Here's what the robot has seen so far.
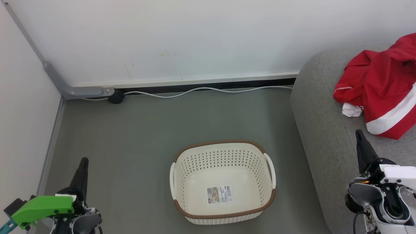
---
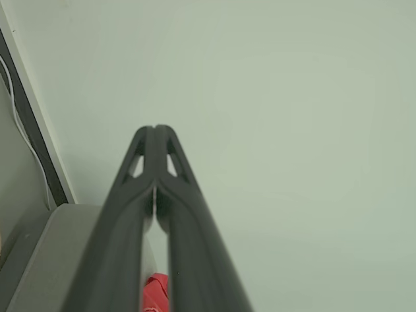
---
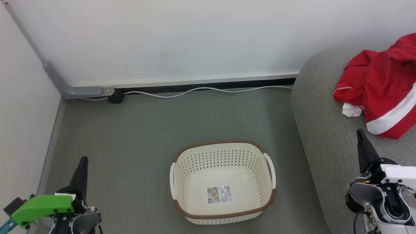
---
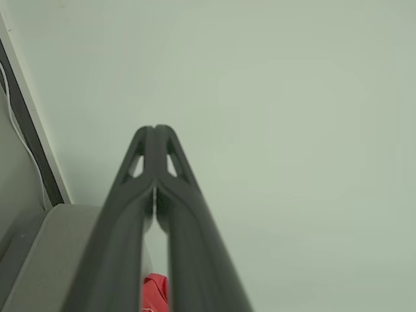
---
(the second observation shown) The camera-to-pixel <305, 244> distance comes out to 39 inches.
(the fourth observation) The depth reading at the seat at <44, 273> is 22 inches.
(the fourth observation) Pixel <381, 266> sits 40 inches from the camera.
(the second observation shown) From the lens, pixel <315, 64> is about 25 inches away.
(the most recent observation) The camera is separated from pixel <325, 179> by 33 inches.
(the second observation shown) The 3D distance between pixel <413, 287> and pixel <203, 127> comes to 31 inches.
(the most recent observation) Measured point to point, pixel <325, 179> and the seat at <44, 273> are 26 inches apart.
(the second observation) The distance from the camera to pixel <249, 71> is 25 inches.
